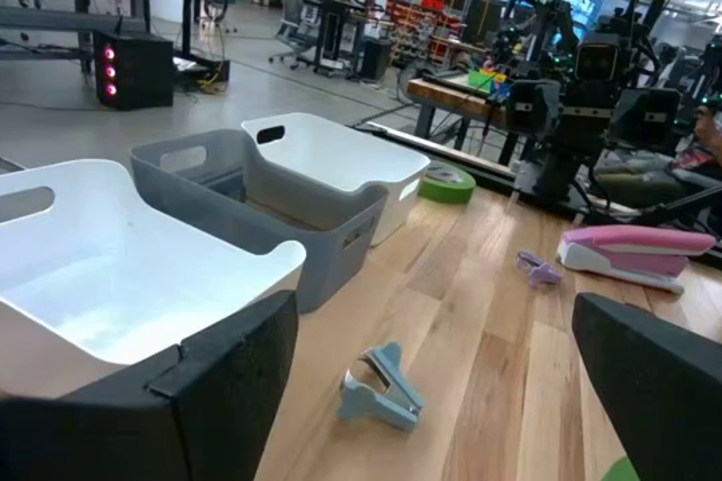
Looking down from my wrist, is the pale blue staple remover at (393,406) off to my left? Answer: Yes.
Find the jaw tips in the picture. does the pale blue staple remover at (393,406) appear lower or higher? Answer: Lower.
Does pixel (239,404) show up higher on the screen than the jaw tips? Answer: No.
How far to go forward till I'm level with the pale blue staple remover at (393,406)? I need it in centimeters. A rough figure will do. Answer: Roughly 12 centimeters.
